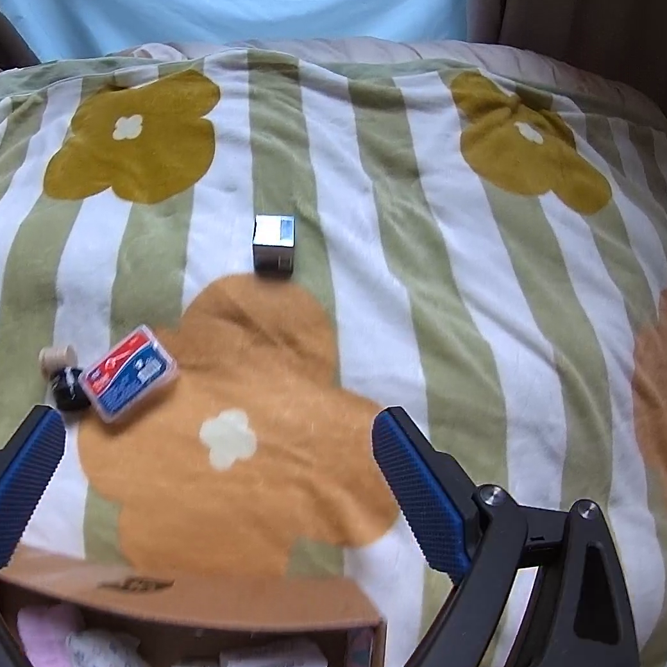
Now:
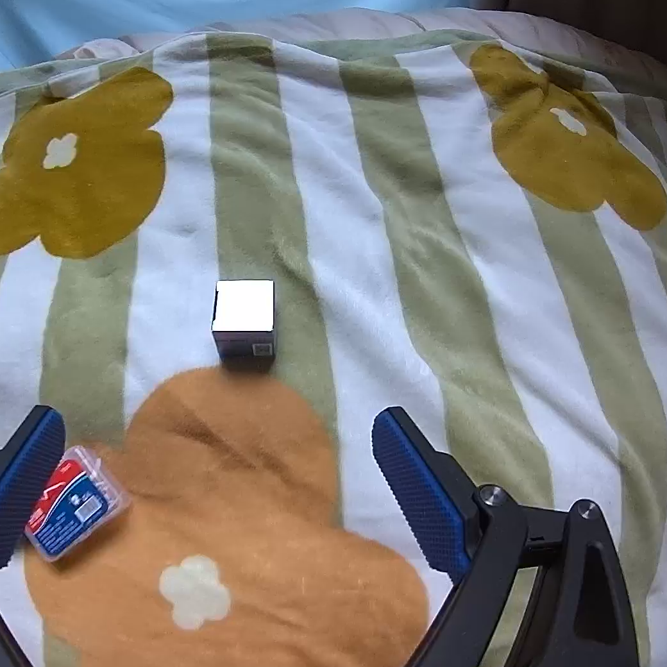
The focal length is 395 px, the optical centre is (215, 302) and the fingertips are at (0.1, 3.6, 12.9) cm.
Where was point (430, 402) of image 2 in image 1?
[400, 303]
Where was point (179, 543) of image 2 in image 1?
[217, 400]
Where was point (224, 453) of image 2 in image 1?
[255, 332]
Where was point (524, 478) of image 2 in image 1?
[473, 359]
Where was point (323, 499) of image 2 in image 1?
[326, 365]
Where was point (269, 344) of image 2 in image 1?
[290, 259]
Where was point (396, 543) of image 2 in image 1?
[380, 398]
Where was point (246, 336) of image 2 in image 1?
[275, 250]
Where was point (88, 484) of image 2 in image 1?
[151, 351]
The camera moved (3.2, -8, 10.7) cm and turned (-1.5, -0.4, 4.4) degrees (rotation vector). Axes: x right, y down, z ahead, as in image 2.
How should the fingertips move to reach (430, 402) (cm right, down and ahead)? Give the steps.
Same point in image 1: (400, 303)
Lens distortion: too large to triangulate
Depth by eye ≈ 20.8 cm
Right of the camera ≈ 13.0 cm
Down from the camera ≈ 6.0 cm
Offset = (right, down, depth) − fingertips = (13.0, 6.0, 20.8) − (0.1, 3.6, 12.9) = (12.9, 2.4, 7.9) cm
If I closed now, would that point be between the fingertips? no
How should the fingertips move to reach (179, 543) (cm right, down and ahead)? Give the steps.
Same point in image 1: (217, 400)
Lens distortion: too large to triangulate
Depth by eye ≈ 21.3 cm
Right of the camera ≈ -2.2 cm
Down from the camera ≈ 15.1 cm
Offset = (right, down, depth) − fingertips = (-2.2, 15.1, 21.3) − (0.1, 3.6, 12.9) = (-2.3, 11.5, 8.4) cm
If I closed now, would that point be between the fingertips? no
